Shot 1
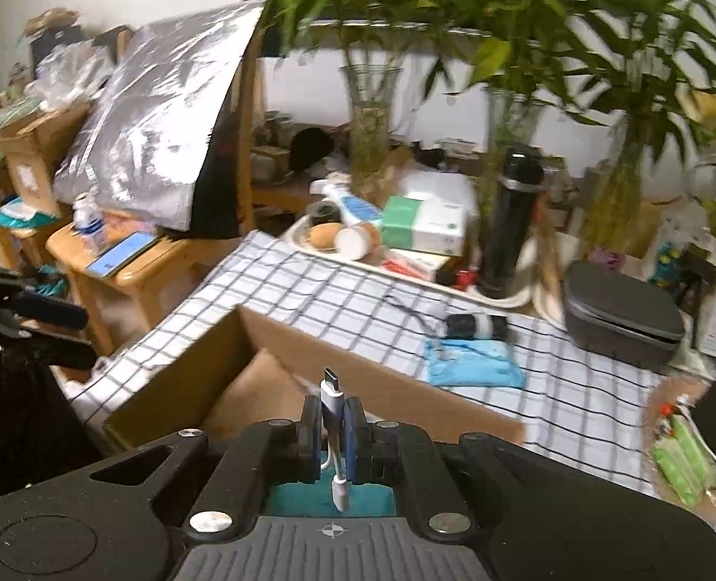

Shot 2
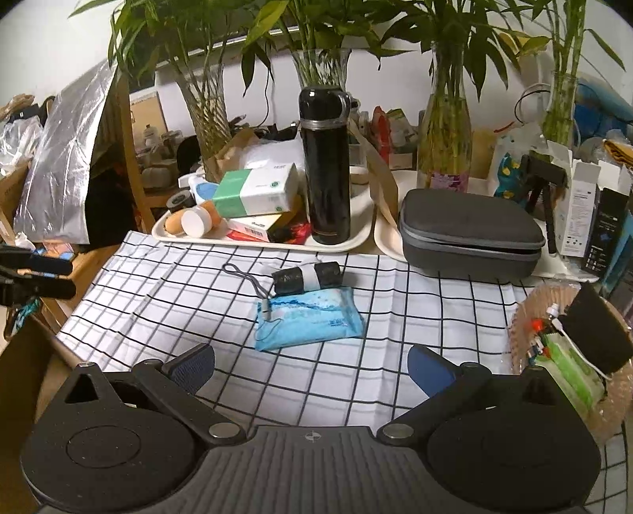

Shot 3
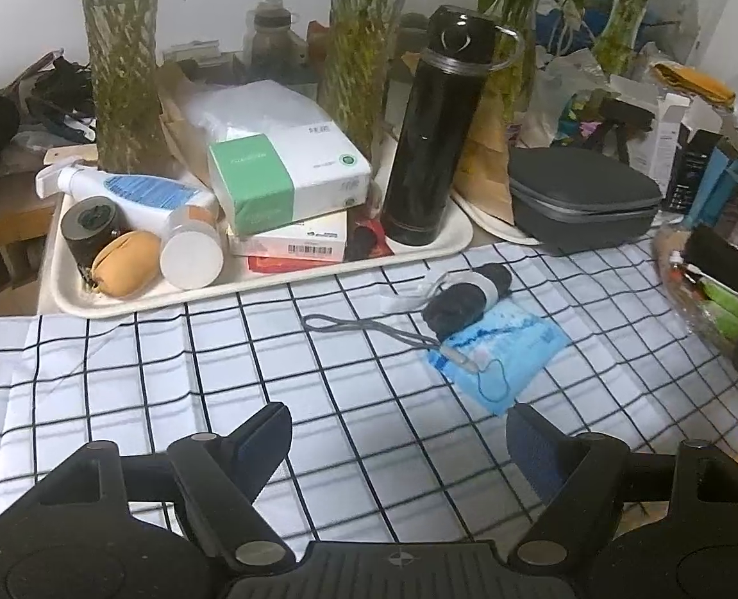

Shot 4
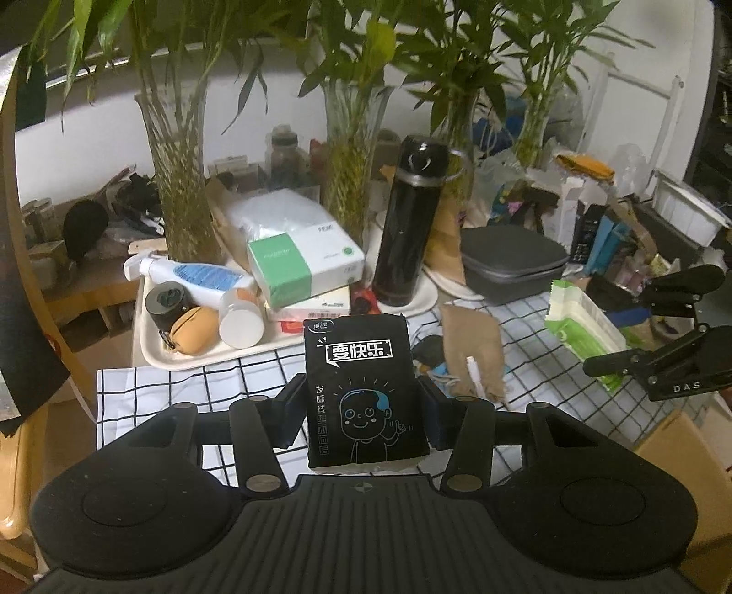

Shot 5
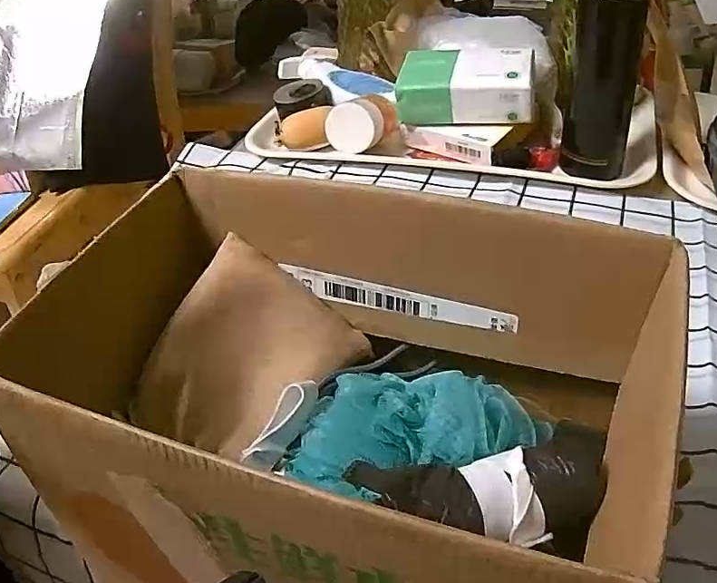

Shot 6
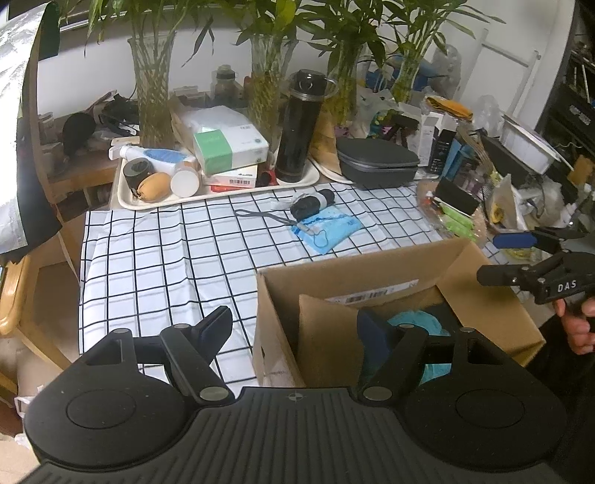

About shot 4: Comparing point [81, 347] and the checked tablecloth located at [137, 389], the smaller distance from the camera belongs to the checked tablecloth located at [137, 389].
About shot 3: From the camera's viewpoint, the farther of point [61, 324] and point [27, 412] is point [61, 324].
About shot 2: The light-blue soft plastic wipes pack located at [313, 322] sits 349 millimeters from the camera.
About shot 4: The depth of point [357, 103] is 410 millimeters.
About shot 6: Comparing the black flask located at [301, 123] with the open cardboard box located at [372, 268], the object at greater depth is the black flask.
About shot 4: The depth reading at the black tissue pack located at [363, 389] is 137 millimeters.
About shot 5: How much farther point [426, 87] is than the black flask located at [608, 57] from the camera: 85 millimeters.
